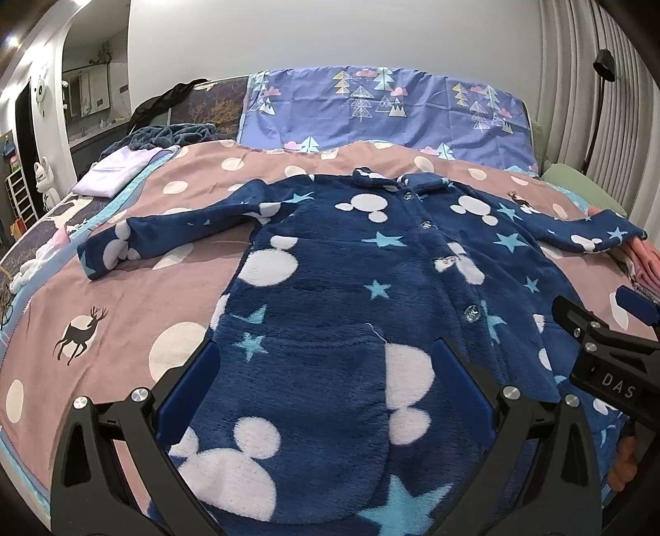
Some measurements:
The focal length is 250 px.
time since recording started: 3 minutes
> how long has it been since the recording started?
it's been 3 minutes since the recording started.
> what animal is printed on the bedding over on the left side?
it's a dark deer with antlers.
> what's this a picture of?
it shows a fuzzy piece of clothing laid flat on a bed, seen from behind a pair of gripper fingers.
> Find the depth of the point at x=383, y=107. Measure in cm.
roughly 96.4 cm
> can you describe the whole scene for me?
a navy fleecy garment with a collar and long sleeves is spread out on a bed, with black gripper fingers with blue pads in the foreground. the bed has pink dotted bedding, and a blue-purple cloth with little trees on it sits at the far end. there are grey curtains on the right and a doorway on the left, with some folded clothes along the side of the bed.
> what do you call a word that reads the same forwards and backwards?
it's called a palindrome.
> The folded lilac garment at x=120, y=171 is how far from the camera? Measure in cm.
roughly 56.6 cm
